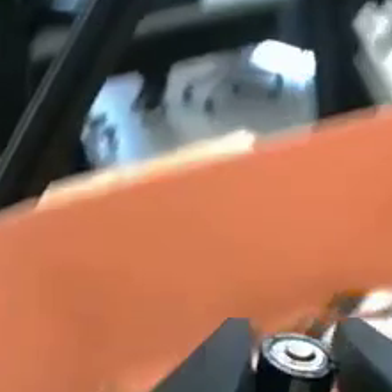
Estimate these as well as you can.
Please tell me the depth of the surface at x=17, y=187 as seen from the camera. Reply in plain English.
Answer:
About 25.7cm from the camera.
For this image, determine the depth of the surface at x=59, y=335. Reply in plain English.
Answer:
Roughly 20.4cm.
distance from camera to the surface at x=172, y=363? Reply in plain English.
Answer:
That's 22.1cm.
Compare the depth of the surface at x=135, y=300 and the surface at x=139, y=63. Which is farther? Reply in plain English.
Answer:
The surface at x=139, y=63 sits farther back.
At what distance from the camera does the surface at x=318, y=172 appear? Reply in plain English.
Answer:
It's 21.4cm away.
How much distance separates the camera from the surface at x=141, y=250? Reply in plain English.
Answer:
The surface at x=141, y=250 sits about 20.8cm away.
